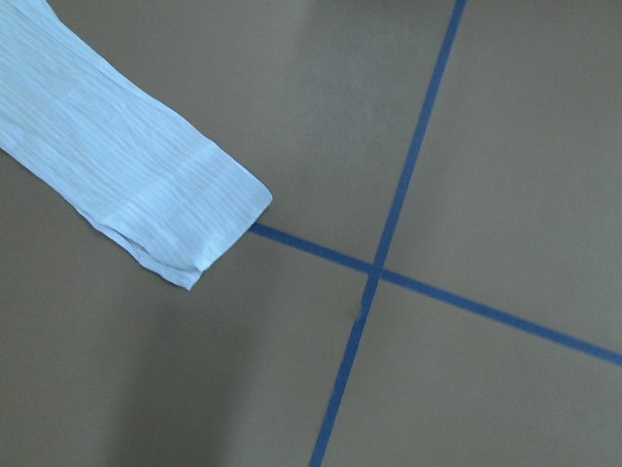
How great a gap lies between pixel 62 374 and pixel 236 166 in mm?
225

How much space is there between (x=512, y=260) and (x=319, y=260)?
0.592 feet

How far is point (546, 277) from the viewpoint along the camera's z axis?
0.417 metres

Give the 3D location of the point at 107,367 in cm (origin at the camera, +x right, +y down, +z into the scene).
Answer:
(-16.9, 11.2, 37.1)

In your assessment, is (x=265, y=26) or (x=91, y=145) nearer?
(x=91, y=145)

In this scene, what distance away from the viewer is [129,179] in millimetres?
394

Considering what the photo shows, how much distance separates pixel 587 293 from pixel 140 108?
0.446 m

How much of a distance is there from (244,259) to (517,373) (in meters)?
0.264

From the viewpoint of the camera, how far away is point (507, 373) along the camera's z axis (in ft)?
1.313

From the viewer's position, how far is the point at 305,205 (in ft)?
1.336

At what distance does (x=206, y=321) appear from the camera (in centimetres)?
38.4

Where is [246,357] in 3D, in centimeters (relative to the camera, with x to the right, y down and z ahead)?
(-5.6, 10.7, 38.2)

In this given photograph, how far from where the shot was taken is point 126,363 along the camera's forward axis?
373 mm

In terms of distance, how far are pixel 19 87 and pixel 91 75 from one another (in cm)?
6.3

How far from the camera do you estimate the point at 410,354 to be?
0.395m

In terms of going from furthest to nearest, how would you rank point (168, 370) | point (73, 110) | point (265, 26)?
1. point (265, 26)
2. point (73, 110)
3. point (168, 370)

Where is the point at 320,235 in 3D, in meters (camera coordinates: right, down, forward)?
(0.007, 0.004, 0.404)

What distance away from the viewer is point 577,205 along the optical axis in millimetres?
432

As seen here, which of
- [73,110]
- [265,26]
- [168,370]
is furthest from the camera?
[265,26]

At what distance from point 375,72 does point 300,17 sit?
9.1cm

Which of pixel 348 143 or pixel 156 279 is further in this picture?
pixel 348 143

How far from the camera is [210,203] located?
0.397m

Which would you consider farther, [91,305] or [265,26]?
[265,26]
